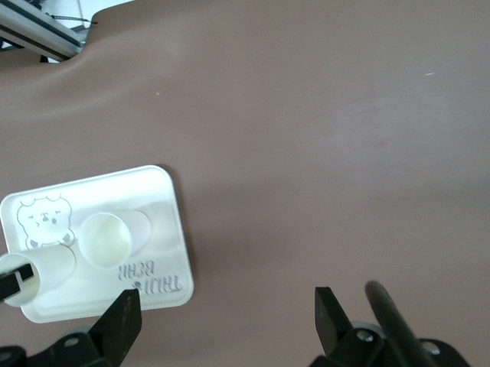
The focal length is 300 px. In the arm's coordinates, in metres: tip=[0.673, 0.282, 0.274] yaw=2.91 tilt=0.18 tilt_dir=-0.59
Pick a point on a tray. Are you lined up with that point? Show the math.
Tray: pixel (164, 295)
Where the gripper would land: (269, 215)
Error right in the picture: about -0.165 m
Error up in the picture: about -0.130 m
Picture right, in the arm's axes = (cos(yaw), sin(yaw)) = (cos(2.91), sin(2.91)) = (-0.973, 0.230)
Picture up, in the arm's axes = (-sin(yaw), cos(yaw)) = (-0.230, -0.973)
Move = error right * picture right + error up * picture up = -0.165 * (-0.973, 0.230) + (-0.130) * (-0.230, -0.973) = (0.190, 0.089) m
Goal = tip + move = (0.673, 0.282) + (0.190, 0.089) = (0.863, 0.371) m
Distance to move = sqrt(0.190^2 + 0.089^2) = 0.210 m
Lined up (within 0.02 m)? 0.210 >= 0.02, so no
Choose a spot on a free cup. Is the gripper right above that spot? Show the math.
Free cup: pixel (107, 241)
Where the gripper would land: (269, 215)
Error right in the picture: about -0.235 m
Error up in the picture: about -0.036 m
Picture right, in the arm's axes = (cos(yaw), sin(yaw)) = (cos(2.91), sin(2.91)) = (-0.973, 0.230)
Picture up, in the arm's axes = (-sin(yaw), cos(yaw)) = (-0.230, -0.973)
Move = error right * picture right + error up * picture up = -0.235 * (-0.973, 0.230) + (-0.036) * (-0.230, -0.973) = (0.237, -0.019) m
Goal = tip + move = (0.673, 0.282) + (0.237, -0.019) = (0.910, 0.263) m
Distance to move = sqrt(0.237^2 + (-0.019)^2) = 0.238 m
Lined up (within 0.02 m)? 0.238 >= 0.02, so no
